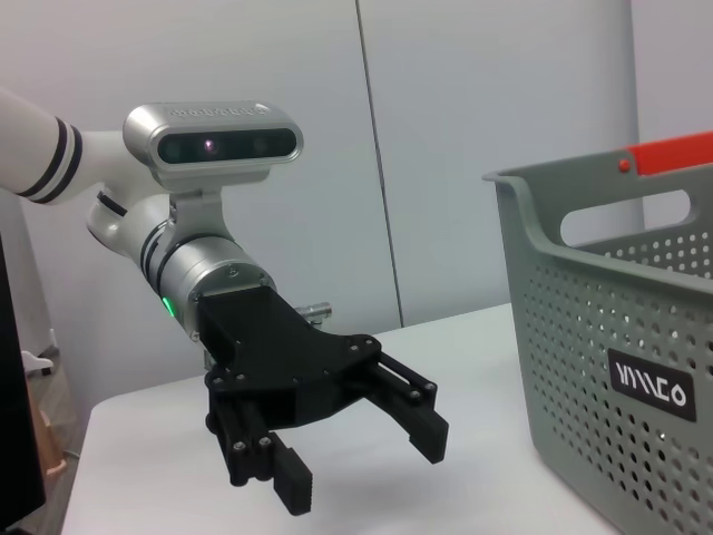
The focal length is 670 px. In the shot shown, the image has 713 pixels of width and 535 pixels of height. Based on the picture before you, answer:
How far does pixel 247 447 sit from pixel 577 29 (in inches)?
26.99

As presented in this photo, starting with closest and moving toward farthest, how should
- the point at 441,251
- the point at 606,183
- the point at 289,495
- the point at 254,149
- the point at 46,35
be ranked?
the point at 289,495, the point at 254,149, the point at 606,183, the point at 46,35, the point at 441,251

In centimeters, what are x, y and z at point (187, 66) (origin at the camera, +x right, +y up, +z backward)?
(-18.5, 21.5, -71.6)

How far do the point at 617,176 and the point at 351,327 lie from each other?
0.41 meters

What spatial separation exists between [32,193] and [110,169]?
0.05 m

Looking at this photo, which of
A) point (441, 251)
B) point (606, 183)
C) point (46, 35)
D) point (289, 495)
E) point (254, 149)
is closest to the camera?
point (289, 495)

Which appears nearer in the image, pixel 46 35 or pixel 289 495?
pixel 289 495

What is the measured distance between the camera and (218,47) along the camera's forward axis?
2.360 ft

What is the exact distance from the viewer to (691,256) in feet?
1.68

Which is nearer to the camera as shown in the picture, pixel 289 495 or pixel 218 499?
pixel 289 495

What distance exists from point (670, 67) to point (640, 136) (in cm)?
9.5

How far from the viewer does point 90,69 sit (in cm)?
69.5

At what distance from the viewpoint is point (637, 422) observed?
1.048 feet

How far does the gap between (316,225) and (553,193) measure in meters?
0.37

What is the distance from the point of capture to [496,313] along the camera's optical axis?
0.79 metres

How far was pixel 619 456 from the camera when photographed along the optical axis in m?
0.34

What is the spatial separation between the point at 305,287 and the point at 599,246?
15.20 inches

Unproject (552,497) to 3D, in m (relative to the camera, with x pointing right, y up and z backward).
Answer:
(0.114, -0.138, -0.412)

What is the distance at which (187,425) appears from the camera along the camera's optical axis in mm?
607

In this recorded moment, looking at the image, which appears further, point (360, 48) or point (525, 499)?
point (360, 48)

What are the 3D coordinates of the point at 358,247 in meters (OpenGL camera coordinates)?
(-0.007, 0.026, -0.801)

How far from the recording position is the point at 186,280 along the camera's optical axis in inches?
16.19

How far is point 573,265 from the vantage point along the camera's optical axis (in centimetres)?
33.7
